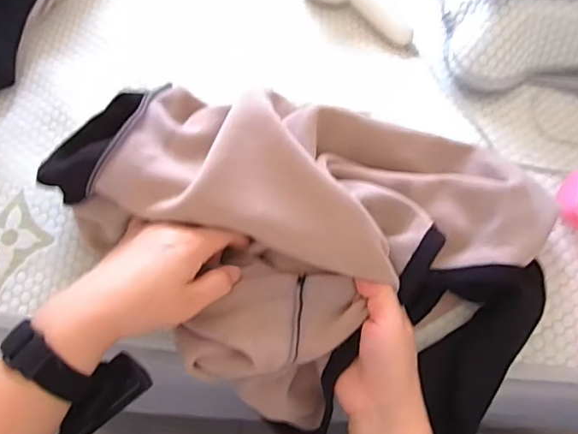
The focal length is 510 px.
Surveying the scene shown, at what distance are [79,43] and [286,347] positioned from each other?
460 mm

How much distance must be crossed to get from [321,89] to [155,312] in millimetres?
354

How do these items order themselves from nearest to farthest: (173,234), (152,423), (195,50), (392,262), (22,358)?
(22,358) < (173,234) < (392,262) < (195,50) < (152,423)

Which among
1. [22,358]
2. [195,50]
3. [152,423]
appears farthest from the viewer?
[152,423]

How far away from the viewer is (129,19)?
2.113 feet

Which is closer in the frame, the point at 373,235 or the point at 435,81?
the point at 373,235

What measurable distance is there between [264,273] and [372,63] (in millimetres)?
331

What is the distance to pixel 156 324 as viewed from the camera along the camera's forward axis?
0.348m

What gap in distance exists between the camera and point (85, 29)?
2.045 ft

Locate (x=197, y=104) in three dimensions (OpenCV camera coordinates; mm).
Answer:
(-83, -100, 458)

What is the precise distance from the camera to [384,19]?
637 mm

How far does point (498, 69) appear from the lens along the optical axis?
0.573m

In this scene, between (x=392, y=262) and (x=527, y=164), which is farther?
(x=527, y=164)

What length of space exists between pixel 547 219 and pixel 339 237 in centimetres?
19.5

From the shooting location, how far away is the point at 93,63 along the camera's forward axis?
0.596 meters

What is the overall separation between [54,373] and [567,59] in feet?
1.929

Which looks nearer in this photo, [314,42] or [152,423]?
[314,42]

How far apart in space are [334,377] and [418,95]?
0.337m

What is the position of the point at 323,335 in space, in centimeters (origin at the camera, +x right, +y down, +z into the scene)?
(2.6, 9.3, 39.8)

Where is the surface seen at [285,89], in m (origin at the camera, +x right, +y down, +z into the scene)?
(-0.006, -0.146, 0.596)

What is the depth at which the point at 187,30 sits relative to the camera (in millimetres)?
643

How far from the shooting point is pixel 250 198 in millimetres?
382

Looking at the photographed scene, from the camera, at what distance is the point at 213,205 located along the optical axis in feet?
1.239
